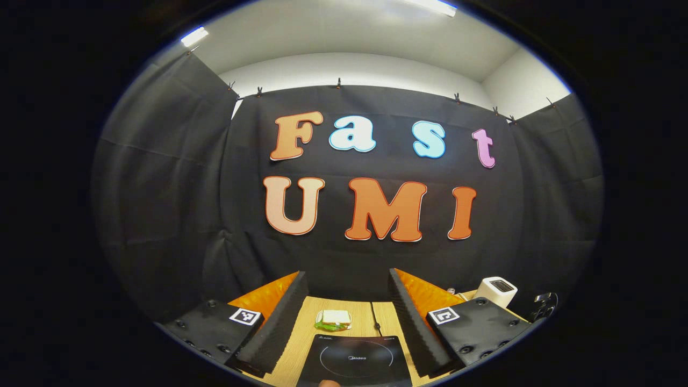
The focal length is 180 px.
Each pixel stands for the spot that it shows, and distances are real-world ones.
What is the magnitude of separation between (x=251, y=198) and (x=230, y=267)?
18.06 inches

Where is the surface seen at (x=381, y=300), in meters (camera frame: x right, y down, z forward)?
(0.201, 0.617, 0.713)

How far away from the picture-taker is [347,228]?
2.376 feet

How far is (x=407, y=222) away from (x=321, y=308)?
23.40 inches

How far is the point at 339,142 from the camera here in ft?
2.482

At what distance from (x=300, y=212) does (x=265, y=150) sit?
41.1 centimetres

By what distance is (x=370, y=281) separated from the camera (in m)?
0.718

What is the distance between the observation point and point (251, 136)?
81.4cm

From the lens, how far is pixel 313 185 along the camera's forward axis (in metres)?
0.739

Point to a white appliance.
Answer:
(497,291)

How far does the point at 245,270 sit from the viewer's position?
2.406ft

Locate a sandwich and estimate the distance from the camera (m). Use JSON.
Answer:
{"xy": [333, 320], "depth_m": 0.487}

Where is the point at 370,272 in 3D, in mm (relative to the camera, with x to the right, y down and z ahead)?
(131, 409, 717)

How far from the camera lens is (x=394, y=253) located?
709 mm

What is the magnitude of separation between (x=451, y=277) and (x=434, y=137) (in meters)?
0.829

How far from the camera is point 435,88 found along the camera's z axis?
0.942m

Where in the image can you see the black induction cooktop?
[355, 362]
